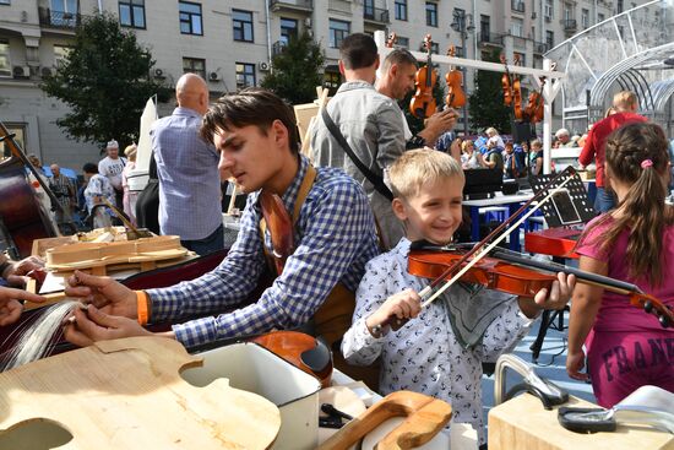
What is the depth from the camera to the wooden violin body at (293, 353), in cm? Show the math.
Edge pixels: (255, 337), (329, 385)
Actual size across the line of sight ~ 16.2 cm
Size in the image = sqrt((329 - 255)**2 + (385 - 337)**2) = 88 px
Focal length ~ 500 px
Distance from the camera = focal length * actual size / size in the image = 500 * 16.2 / 88 = 92.0 cm
